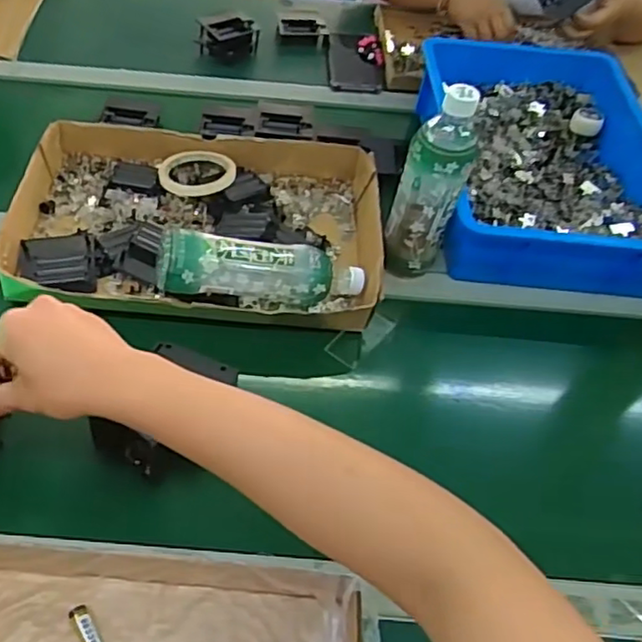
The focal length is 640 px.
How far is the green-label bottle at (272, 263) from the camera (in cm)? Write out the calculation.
Opposite edges: (158, 259), (365, 282)
Actual size: about 22.0 cm
Size in pixels = sqrt((365 - 158)^2 + (282 - 259)^2) = 208 px
Distance from the camera = focal length * actual size / size in pixels = 640 * 22.0 / 208 = 67.7 cm
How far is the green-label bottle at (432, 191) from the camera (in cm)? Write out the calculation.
Opposite edges: (465, 83), (402, 274)
Actual size: about 20.8 cm
Size in pixels = sqrt((465 - 402)^2 + (274 - 83)^2) = 201 px
Distance from the camera = focal length * actual size / size in pixels = 640 * 20.8 / 201 = 66.2 cm
